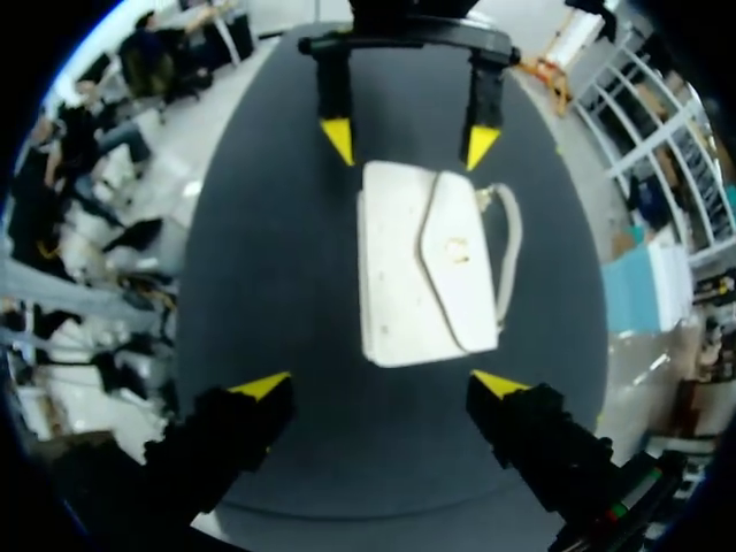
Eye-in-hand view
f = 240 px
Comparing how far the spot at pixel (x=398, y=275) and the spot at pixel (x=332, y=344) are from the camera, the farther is the spot at pixel (x=332, y=344).
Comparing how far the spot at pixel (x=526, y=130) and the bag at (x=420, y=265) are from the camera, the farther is the spot at pixel (x=526, y=130).
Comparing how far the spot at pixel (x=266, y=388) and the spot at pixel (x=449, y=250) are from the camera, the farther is the spot at pixel (x=449, y=250).
